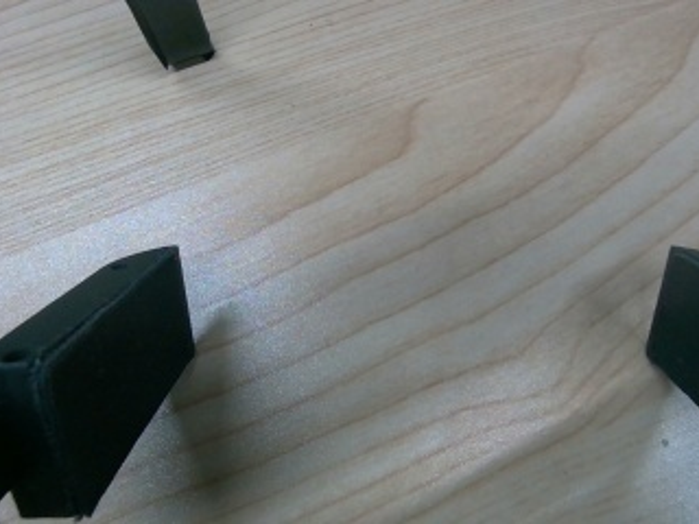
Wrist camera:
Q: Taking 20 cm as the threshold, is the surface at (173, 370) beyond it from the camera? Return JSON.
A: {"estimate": false}
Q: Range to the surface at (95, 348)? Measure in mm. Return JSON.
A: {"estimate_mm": 69}
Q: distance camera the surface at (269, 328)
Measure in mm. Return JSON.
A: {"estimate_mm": 137}
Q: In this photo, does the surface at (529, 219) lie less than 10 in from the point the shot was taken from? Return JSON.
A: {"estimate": true}
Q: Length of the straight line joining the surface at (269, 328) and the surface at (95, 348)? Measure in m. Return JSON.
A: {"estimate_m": 0.070}
